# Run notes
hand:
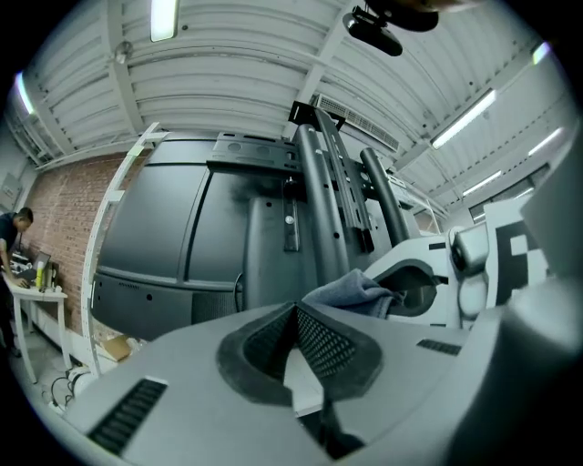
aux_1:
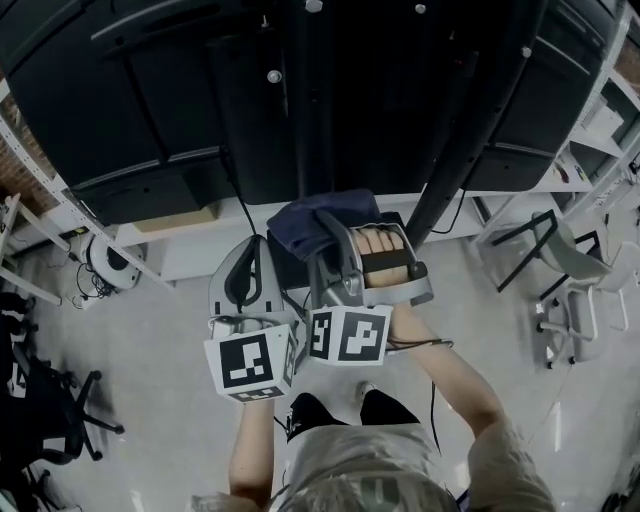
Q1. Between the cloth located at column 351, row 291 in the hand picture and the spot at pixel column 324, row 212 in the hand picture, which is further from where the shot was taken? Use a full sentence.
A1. Comparing the spot at pixel column 324, row 212 in the hand picture with the cloth located at column 351, row 291 in the hand picture, the object at greater depth is the spot at pixel column 324, row 212 in the hand picture.

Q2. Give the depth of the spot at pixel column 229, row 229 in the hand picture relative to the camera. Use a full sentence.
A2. Seen from the camera, the spot at pixel column 229, row 229 in the hand picture lies at a depth of 28 cm.

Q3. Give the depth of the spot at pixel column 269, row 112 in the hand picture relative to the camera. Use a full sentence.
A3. The distance between the lens and the spot at pixel column 269, row 112 in the hand picture is 129 cm.

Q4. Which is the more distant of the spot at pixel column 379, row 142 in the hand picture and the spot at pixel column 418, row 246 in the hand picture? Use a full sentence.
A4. As for the spot at pixel column 379, row 142 in the hand picture and the spot at pixel column 418, row 246 in the hand picture, the farther away is the spot at pixel column 379, row 142 in the hand picture.

